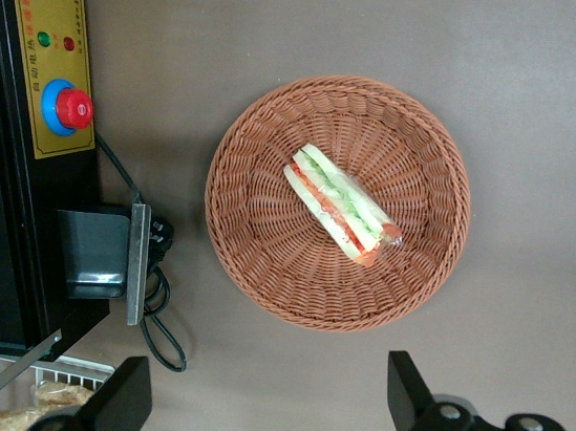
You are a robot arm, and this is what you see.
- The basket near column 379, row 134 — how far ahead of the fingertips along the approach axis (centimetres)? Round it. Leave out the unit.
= 32
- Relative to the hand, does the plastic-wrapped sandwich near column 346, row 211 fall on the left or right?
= right
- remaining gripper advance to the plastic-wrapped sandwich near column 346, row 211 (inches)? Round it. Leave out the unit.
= 10
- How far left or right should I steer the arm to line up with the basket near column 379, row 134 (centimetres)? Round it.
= right: 7
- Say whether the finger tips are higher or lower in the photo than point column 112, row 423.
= higher
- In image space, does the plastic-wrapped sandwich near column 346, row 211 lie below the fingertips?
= no
